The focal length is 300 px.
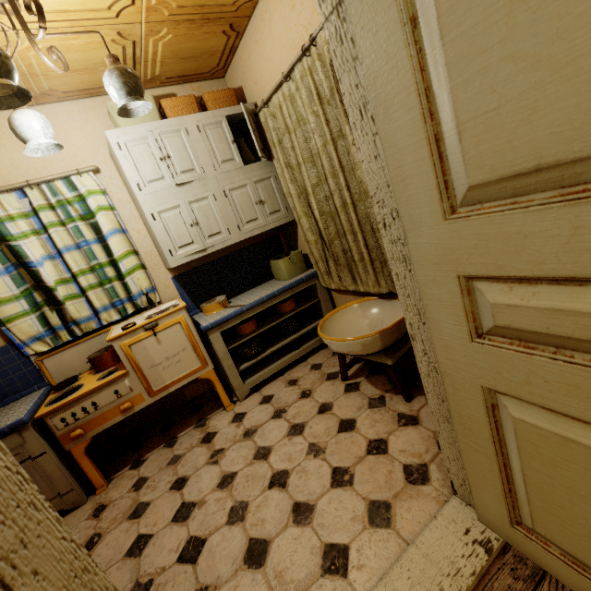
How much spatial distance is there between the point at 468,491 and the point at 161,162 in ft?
9.50

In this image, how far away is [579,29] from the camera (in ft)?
1.47

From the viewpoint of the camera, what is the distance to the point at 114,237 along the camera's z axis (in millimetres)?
2602

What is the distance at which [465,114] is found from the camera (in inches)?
24.5

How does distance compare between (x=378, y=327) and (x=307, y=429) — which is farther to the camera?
(x=378, y=327)

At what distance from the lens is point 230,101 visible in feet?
9.01

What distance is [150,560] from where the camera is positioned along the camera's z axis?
161cm

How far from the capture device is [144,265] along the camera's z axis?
9.17 feet

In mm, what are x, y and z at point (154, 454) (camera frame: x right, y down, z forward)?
(-1177, 1332, 2471)

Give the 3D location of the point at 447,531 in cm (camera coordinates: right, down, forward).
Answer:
(63, 98, 122)

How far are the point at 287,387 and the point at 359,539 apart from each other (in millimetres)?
1441

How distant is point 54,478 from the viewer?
211 centimetres

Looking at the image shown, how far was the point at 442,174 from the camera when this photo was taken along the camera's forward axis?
2.40 ft

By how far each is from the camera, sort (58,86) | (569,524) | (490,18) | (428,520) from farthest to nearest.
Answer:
(58,86)
(428,520)
(569,524)
(490,18)

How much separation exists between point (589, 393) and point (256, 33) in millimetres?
3022

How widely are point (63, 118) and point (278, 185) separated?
1875 millimetres

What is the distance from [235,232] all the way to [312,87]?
1311 millimetres

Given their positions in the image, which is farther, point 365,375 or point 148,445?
point 148,445

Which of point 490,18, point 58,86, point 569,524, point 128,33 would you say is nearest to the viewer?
point 490,18

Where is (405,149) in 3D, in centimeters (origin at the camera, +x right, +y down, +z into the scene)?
(29, -38, 77)

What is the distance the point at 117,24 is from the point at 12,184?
141 centimetres

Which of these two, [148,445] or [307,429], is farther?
[148,445]

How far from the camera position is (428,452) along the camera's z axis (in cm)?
162
